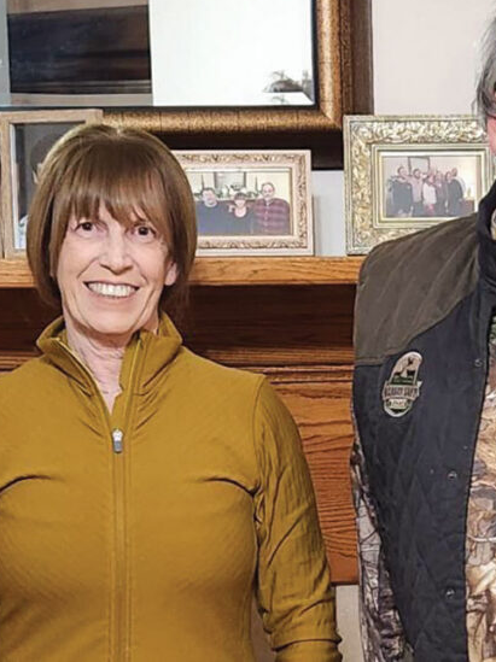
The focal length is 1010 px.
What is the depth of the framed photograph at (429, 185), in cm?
158.7
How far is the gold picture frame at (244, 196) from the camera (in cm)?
158.7
